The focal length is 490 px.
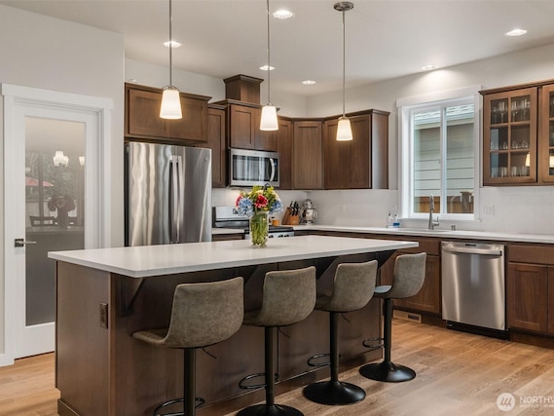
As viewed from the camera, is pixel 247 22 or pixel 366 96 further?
pixel 366 96

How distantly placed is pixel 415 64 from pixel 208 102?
2.40 m

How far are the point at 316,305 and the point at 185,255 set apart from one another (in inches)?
35.7

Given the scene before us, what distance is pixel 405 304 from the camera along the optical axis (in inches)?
209

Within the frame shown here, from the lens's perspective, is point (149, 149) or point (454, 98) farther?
point (454, 98)

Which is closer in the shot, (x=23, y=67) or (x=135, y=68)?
(x=23, y=67)

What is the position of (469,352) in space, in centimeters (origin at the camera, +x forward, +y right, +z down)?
(414, 163, 122)

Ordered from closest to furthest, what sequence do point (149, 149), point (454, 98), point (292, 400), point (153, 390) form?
point (153, 390) < point (292, 400) < point (149, 149) < point (454, 98)

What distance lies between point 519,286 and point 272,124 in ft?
8.87

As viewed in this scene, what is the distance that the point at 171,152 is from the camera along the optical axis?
4.79m

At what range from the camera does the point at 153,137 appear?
4916 mm

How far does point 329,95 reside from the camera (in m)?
6.94

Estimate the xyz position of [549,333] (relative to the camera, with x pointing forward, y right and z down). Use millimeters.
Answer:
(4195, 2332, 1074)

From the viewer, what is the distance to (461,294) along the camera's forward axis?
475 cm

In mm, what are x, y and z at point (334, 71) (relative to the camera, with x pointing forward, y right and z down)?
(5804, 681, -1617)

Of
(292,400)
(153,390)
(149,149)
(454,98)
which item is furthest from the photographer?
(454,98)

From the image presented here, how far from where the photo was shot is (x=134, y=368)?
2526 millimetres

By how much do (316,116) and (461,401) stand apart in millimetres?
4755

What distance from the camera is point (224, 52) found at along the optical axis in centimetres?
502

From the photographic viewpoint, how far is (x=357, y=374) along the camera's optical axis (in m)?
3.58

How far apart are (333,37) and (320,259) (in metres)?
2.29

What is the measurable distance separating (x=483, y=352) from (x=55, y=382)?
3323 millimetres

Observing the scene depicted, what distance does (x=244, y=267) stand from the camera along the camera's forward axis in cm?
297
